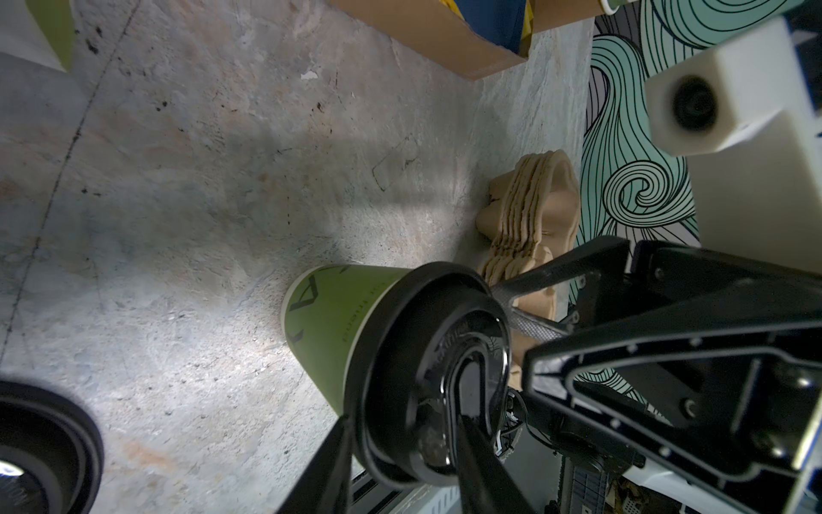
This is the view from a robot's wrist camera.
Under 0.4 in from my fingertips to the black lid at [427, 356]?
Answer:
No.
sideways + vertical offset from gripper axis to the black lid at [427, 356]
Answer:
Right by 0.3 in, up by 0.8 in.
